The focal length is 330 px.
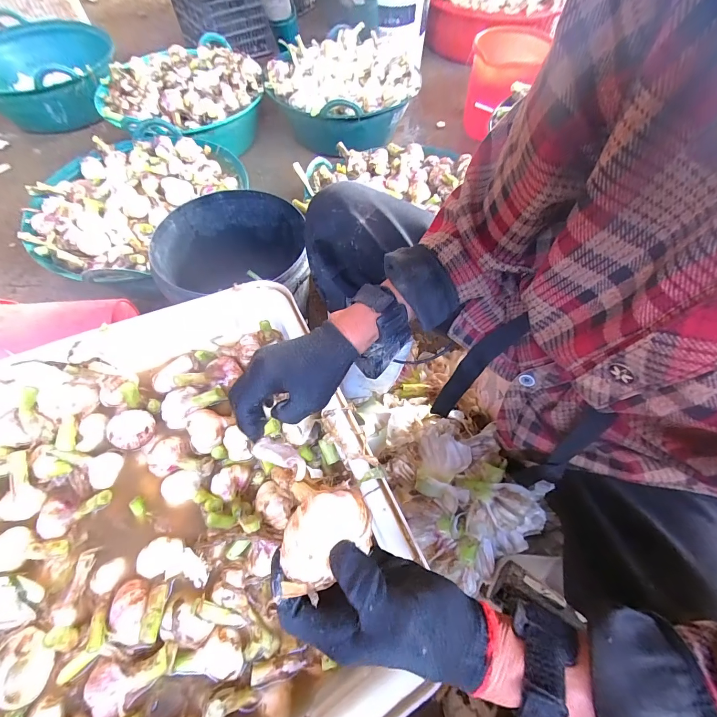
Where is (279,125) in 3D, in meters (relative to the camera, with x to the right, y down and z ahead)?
(-0.278, -0.821, 1.177)

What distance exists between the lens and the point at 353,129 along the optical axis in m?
1.12

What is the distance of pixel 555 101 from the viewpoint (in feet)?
0.62

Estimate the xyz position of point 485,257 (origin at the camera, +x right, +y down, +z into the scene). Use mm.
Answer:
(114, -91, 301)

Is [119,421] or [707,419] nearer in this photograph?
[707,419]

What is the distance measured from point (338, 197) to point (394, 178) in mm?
543

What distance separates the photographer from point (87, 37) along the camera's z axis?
4.369 ft

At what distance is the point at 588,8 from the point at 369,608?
33.9cm

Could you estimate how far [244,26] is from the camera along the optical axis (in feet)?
4.78

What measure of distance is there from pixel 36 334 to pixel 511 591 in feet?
2.68

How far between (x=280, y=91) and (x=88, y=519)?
4.158 ft

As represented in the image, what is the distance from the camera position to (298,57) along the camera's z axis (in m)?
1.19

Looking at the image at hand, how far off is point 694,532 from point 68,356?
70.9 centimetres

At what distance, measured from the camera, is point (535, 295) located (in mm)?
264

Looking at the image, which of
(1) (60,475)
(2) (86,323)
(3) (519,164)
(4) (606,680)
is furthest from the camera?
(2) (86,323)

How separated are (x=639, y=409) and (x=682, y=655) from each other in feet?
0.46

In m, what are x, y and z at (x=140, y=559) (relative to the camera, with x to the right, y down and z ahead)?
(-0.252, 0.232, 0.387)

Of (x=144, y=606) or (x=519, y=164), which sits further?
(x=144, y=606)

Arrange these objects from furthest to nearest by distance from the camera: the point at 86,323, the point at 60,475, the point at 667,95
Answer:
the point at 86,323 > the point at 60,475 > the point at 667,95

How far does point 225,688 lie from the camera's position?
1.086 feet

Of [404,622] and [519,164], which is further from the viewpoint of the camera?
[519,164]

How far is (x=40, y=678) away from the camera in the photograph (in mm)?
340

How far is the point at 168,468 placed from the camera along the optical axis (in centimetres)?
43.4
